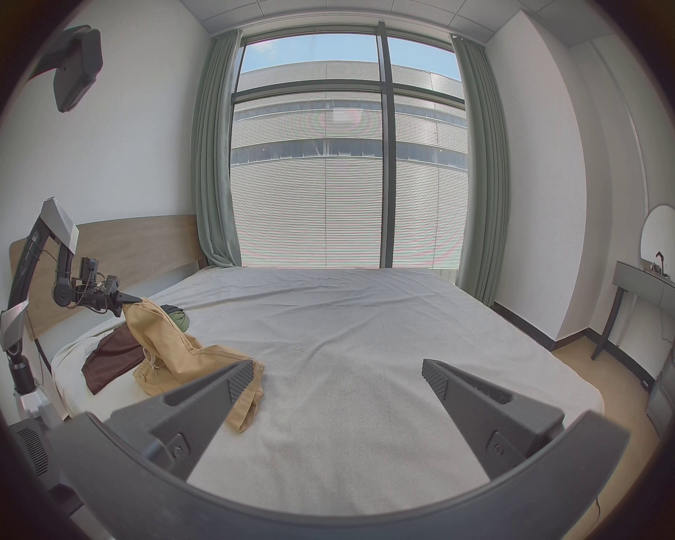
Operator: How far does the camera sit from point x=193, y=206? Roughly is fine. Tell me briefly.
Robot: The camera depth at point x=193, y=206 is 1.3 metres.
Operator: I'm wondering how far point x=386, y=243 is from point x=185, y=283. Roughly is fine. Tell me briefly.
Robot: The Euclidean distance from point x=185, y=283 to point x=386, y=243 measures 1.5 metres.
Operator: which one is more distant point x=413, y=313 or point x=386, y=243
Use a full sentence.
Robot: Between point x=413, y=313 and point x=386, y=243, the one lying at greater depth is point x=386, y=243.
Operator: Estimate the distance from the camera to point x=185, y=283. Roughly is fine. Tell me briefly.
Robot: Point x=185, y=283 sits 1.0 metres from the camera.
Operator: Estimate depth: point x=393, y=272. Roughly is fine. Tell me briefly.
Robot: The camera's distance to point x=393, y=272 comes out to 1.3 metres.
